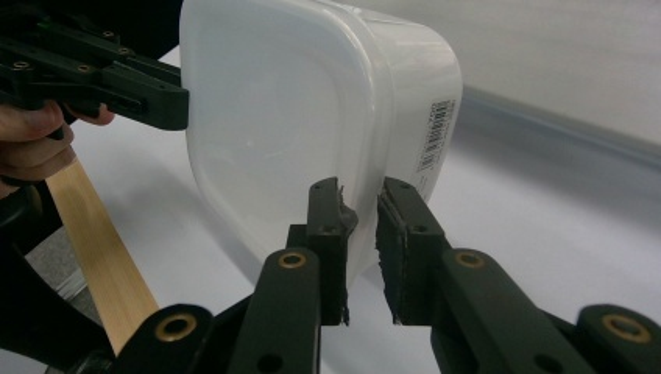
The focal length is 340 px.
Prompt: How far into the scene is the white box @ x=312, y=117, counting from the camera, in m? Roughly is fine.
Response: 0.13

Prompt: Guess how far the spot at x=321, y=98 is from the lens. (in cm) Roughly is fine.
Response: 12

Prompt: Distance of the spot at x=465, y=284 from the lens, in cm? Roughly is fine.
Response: 6

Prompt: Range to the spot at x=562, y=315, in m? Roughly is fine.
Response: 0.16

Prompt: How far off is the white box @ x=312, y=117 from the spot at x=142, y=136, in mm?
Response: 308

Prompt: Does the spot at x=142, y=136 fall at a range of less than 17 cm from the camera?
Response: nope

